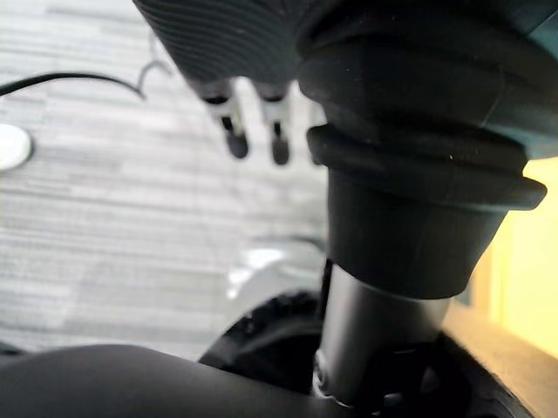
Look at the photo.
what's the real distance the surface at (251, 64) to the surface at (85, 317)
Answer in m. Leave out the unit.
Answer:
0.701
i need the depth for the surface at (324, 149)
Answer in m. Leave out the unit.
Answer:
0.074
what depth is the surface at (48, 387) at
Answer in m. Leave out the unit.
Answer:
0.064
